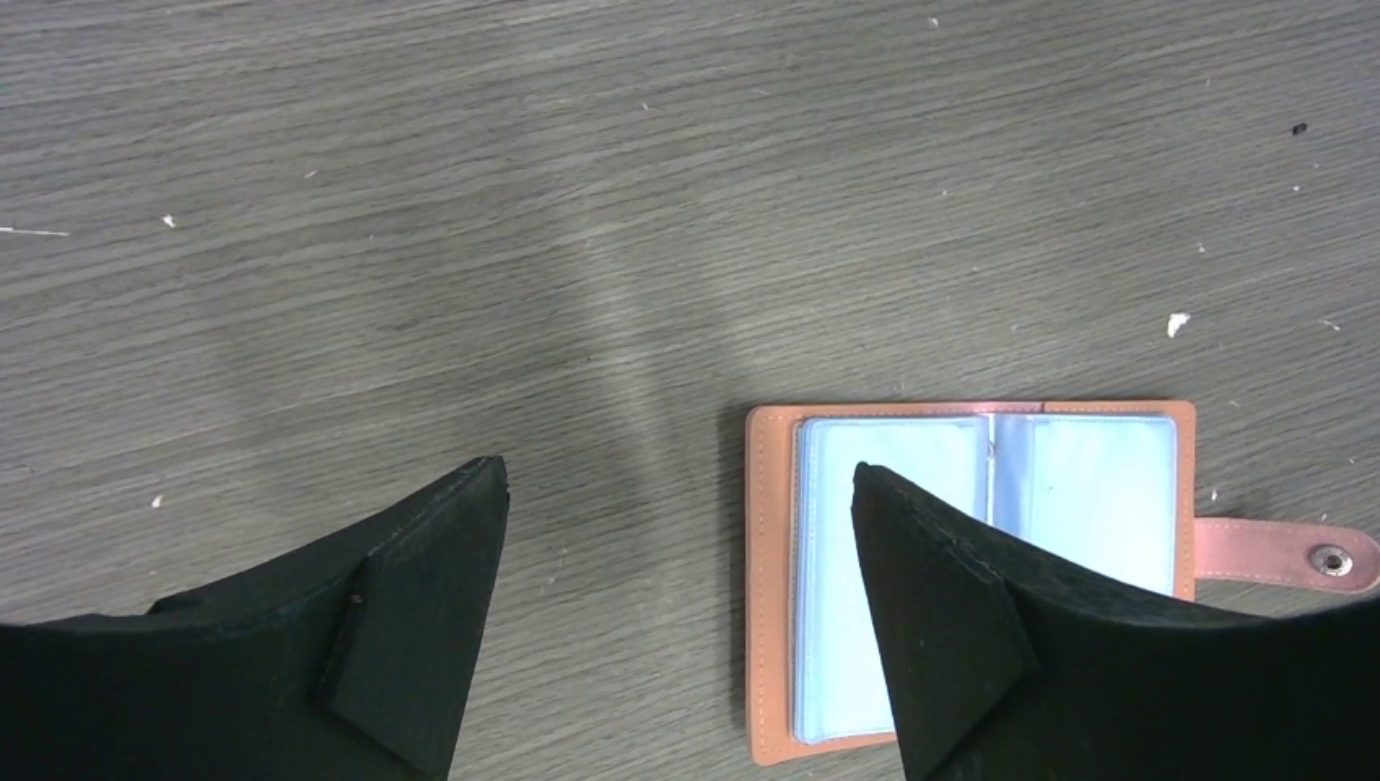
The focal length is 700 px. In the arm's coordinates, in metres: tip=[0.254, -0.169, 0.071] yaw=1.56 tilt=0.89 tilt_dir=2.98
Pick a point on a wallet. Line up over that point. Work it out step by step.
Wallet: at (1066, 471)
Going straight down, the gripper lands at: (639, 456)
Error right in the image ≈ 0.137 m
Error up in the image ≈ -0.006 m
Image right, in the arm's axes = (cos(yaw), sin(yaw)) = (cos(1.56), sin(1.56)) = (0.011, 1.000)
Image up, in the arm's axes = (-sin(yaw), cos(yaw)) = (-1.000, 0.011)
Move = error right × image right + error up × image up = 0.137 × (0.011, 1.000) + (-0.006) × (-1.000, 0.011) = (0.008, 0.137) m
Target = tip + move = (0.254, -0.169) + (0.008, 0.137) = (0.262, -0.032) m
Distance to move = √(0.008² + 0.137²) = 0.137 m
Lined up before moving (within 0.02 m)? 0.137 ≥ 0.02, so no
